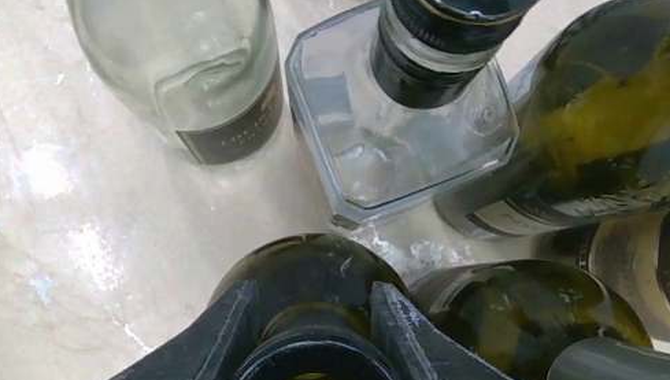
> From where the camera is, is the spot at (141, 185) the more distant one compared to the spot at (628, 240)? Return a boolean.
True
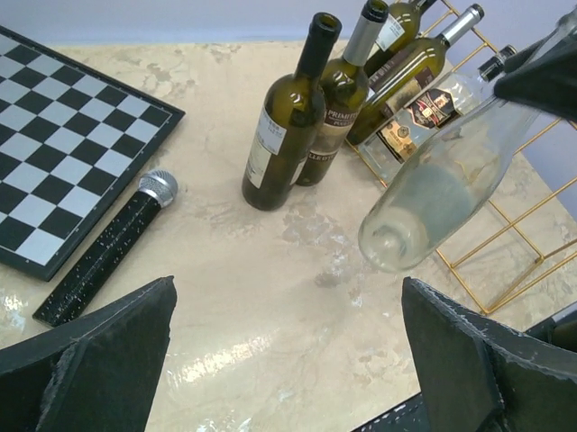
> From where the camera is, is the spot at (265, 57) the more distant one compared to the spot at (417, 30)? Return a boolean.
True
